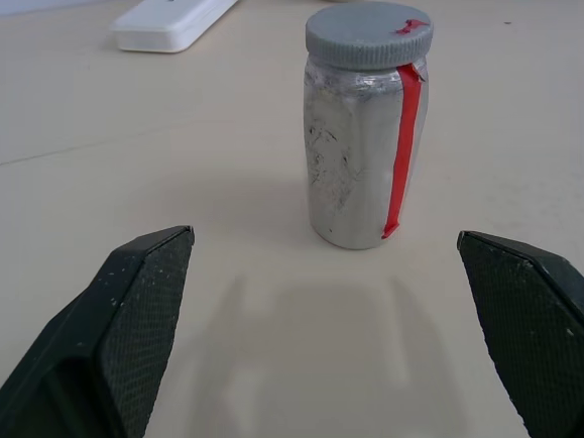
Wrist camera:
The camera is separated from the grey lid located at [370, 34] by 14.3 cm.
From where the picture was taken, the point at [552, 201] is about 22.1 cm away.
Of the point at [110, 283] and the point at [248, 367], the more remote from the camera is the point at [248, 367].
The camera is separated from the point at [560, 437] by 6.5 cm.
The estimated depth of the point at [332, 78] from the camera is 15.2 cm.
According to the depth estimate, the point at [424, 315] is 17.8 cm from the camera.
